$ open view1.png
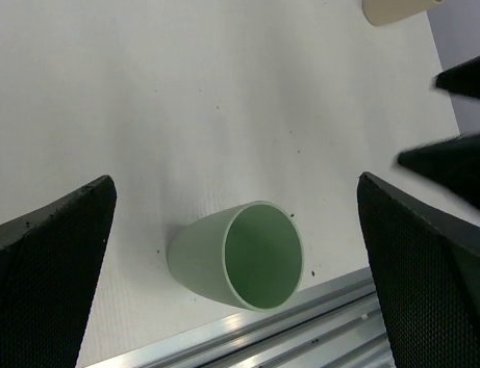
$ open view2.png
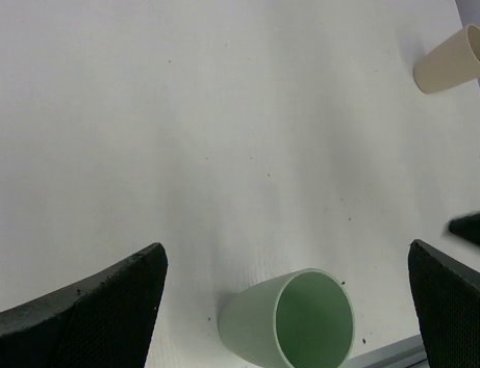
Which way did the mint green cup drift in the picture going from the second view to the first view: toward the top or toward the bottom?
toward the top
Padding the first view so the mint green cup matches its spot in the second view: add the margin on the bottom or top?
top
